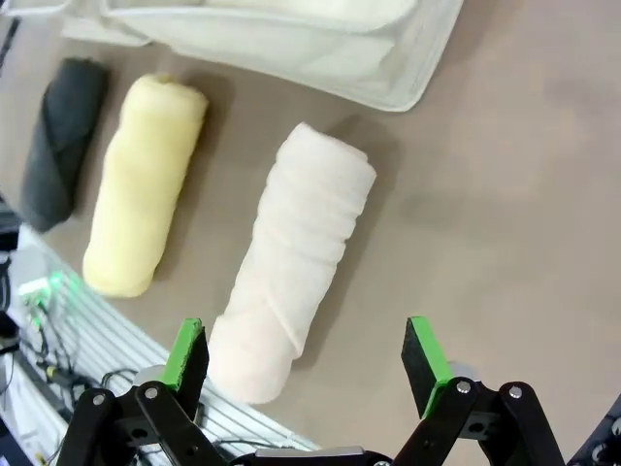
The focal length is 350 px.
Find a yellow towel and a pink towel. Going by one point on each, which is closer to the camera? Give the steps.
Yellow towel: at (147, 185), depth ≈ 29.4 cm
Pink towel: at (296, 256), depth ≈ 24.5 cm
Depths: 24.5 < 29.4
Closer: pink towel
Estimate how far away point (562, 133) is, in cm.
23.0
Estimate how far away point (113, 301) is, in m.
0.40
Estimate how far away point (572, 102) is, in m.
0.22
